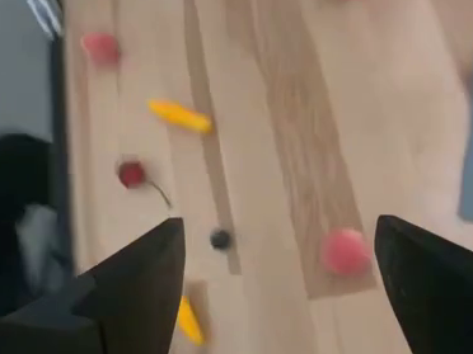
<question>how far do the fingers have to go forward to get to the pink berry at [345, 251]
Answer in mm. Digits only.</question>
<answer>123</answer>
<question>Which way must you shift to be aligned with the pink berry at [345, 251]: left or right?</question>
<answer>right</answer>
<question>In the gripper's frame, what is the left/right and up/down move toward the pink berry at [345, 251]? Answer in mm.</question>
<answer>right 54 / down 87</answer>
